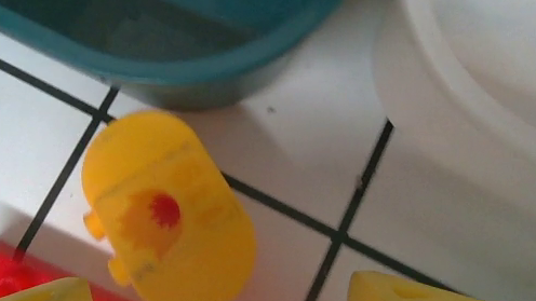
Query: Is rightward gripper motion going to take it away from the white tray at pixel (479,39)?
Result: No.
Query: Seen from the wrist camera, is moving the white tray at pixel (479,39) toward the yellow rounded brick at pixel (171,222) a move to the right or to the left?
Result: Left.
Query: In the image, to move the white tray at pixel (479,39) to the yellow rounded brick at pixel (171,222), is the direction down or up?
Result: Down.
